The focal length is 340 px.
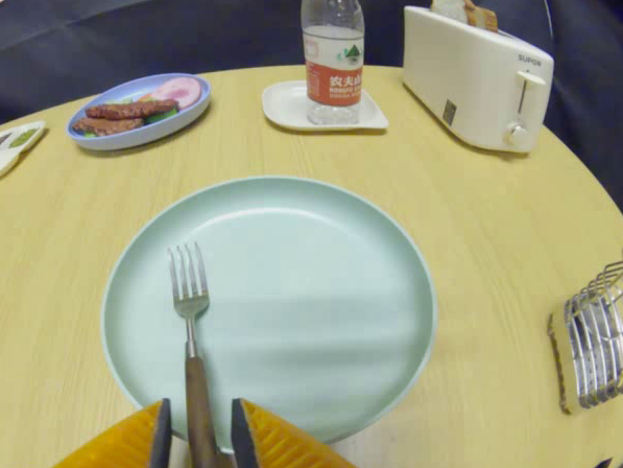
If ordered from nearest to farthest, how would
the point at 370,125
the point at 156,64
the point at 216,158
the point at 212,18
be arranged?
the point at 216,158, the point at 370,125, the point at 212,18, the point at 156,64

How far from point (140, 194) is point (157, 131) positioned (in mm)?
103

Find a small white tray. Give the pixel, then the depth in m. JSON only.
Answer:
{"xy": [282, 109], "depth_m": 0.411}

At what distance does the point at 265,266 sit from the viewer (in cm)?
23.7

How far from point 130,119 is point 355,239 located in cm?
32.8

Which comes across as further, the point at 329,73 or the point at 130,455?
the point at 329,73

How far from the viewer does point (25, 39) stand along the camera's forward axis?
0.405m

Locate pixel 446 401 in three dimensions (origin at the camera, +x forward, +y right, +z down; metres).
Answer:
(0.177, 0.096, 0.114)

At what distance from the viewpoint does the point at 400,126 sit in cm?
40.0

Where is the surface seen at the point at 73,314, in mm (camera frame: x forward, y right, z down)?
(199, -175, 69)

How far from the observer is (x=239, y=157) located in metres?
0.341

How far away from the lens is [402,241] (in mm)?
239

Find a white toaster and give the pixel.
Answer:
(477, 75)

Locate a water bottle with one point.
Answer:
(332, 44)

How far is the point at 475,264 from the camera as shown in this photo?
0.840 ft

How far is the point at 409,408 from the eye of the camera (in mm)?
174

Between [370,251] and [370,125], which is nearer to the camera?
[370,251]

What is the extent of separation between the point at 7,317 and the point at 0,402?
0.296ft

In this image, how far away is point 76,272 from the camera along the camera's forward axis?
227 mm

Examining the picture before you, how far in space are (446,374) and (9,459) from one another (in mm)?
310
